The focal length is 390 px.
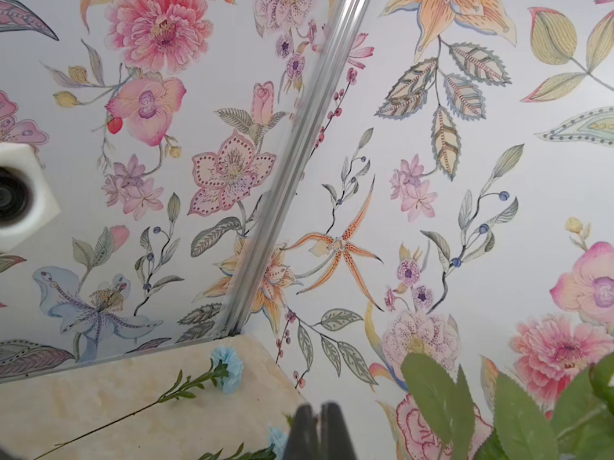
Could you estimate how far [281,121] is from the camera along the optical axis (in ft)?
2.278

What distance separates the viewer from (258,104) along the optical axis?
649 millimetres

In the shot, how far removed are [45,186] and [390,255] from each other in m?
0.516

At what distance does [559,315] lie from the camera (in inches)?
18.10

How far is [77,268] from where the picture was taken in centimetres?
58.0

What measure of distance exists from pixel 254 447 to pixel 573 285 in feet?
1.597

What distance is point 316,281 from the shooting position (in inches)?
28.20

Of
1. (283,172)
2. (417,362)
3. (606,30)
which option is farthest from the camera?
(283,172)

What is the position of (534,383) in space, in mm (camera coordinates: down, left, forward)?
(174, -280, 478)

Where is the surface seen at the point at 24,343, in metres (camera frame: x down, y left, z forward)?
(0.151, 0.408, 0.582)

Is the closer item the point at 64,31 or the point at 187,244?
the point at 64,31

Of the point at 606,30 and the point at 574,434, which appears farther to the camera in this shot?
the point at 606,30

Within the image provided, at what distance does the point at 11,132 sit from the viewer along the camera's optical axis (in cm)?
45.7

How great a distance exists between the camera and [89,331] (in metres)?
0.639

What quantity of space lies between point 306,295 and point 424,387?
445 mm

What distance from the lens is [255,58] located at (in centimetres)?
60.8

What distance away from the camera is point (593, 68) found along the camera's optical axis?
0.440 meters

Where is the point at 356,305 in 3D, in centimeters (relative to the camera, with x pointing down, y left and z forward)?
(11.5, -8.4, 65.6)

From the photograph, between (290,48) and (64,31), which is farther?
(290,48)

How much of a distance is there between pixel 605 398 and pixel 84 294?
25.06 inches

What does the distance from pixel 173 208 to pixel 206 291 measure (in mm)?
196

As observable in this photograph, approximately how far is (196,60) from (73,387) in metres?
0.470

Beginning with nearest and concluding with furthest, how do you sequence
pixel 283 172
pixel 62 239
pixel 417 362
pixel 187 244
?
pixel 417 362 → pixel 62 239 → pixel 187 244 → pixel 283 172
